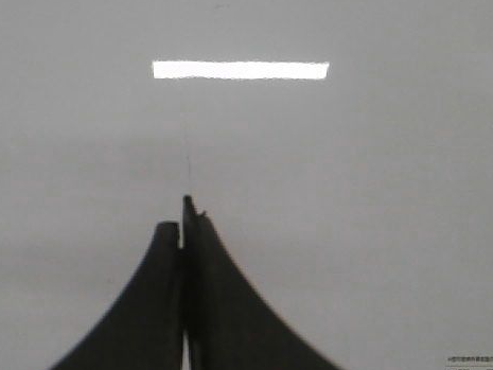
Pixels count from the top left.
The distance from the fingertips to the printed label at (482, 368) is 259 millimeters.
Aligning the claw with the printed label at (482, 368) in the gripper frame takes 163 millimeters to the right and 158 millimeters down.
